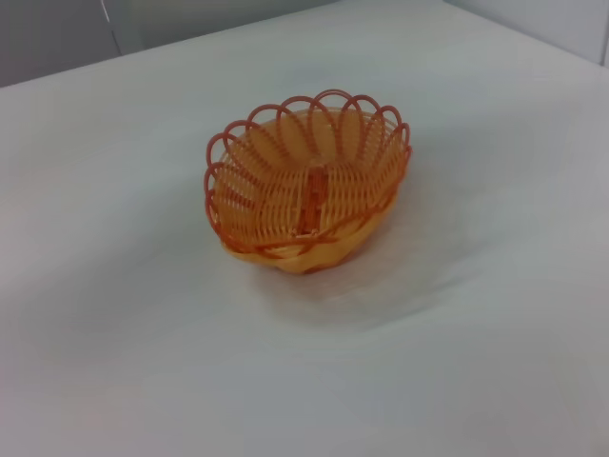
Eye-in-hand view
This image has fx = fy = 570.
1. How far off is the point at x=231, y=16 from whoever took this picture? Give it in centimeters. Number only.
79.3
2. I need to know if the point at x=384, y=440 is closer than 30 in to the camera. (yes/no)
yes
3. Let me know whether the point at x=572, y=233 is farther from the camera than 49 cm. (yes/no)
no
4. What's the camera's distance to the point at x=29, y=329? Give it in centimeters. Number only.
35.2
